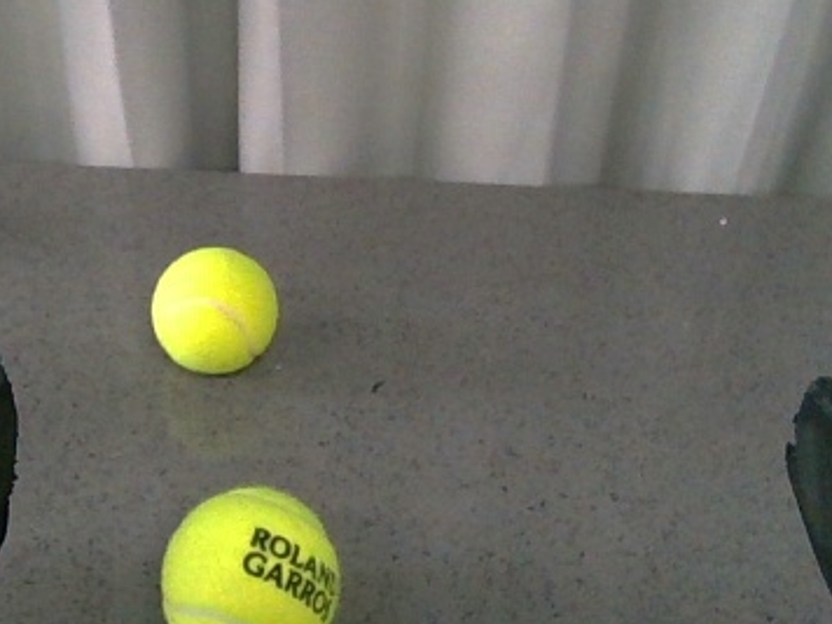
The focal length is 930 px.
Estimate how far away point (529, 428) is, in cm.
47.4
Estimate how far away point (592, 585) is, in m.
0.39
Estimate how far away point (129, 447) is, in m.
0.45
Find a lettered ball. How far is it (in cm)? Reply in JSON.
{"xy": [251, 576], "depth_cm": 31.8}
